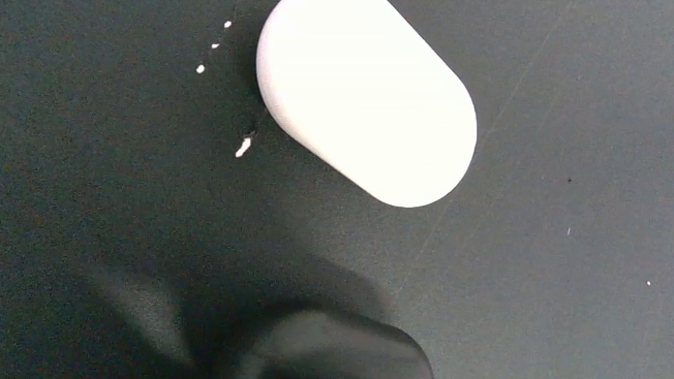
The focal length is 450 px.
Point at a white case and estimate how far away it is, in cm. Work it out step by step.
Location: (366, 90)
Edge pixels: (310, 151), (422, 39)
Apparent size = sqrt((422 - 310)**2 + (151 - 39)**2) = 158 px
True size ~ 3.9 cm
Depth = focal length * true size / apparent size = 450 * 3.9 / 158 = 11.1 cm
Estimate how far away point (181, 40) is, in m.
0.099
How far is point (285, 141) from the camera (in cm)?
11.5
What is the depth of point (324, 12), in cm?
9.5
